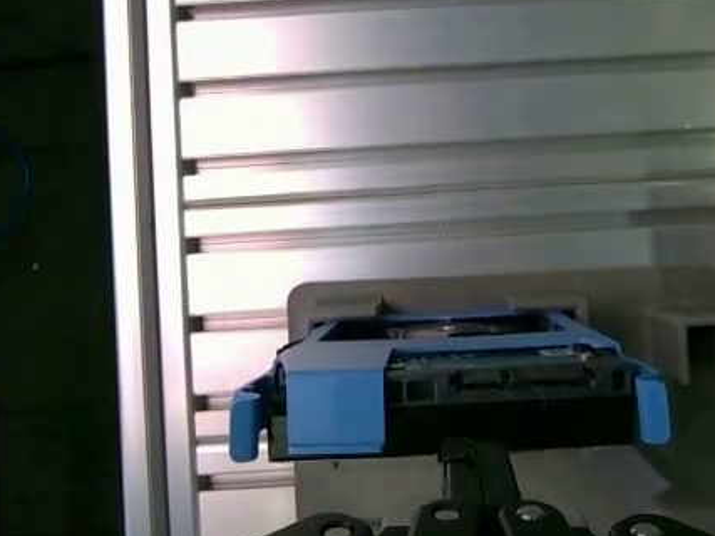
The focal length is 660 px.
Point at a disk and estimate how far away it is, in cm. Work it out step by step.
Location: (456, 382)
Opposite edges: (236, 391), (661, 372)
Span in the image = √((661 − 236)² + (391 − 372)²) = 425 px
Actual span ≈ 11.5 cm
Distance from the camera = focal length × actual span ÷ span in the image = 660 × 11.5 ÷ 425 = 17.9 cm
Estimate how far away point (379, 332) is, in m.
0.283
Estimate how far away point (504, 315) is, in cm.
31.0
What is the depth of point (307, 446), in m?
0.174
